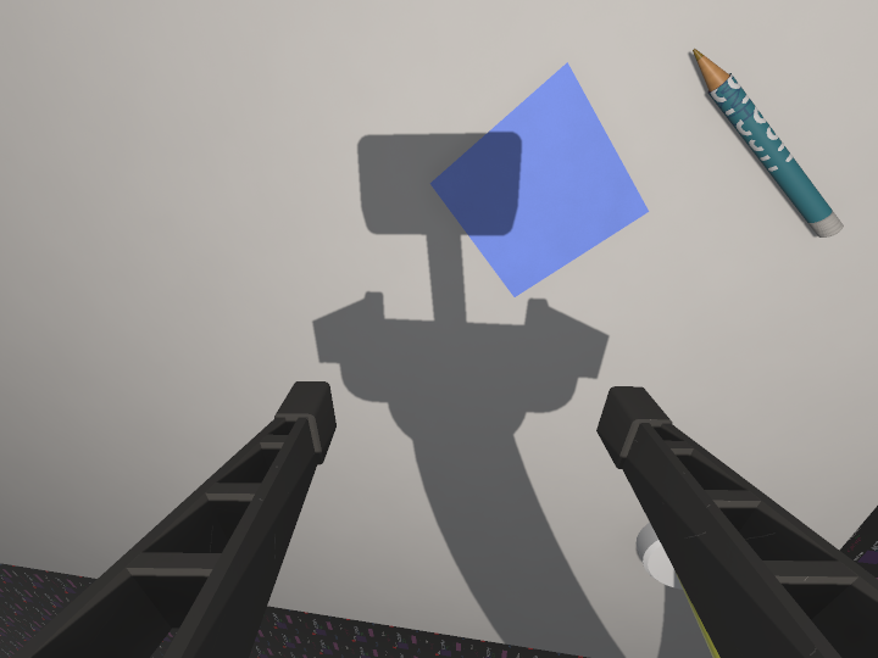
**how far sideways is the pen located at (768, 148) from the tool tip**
15.8 cm right

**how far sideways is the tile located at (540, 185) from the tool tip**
5.0 cm right

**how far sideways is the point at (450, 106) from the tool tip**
0.3 cm left

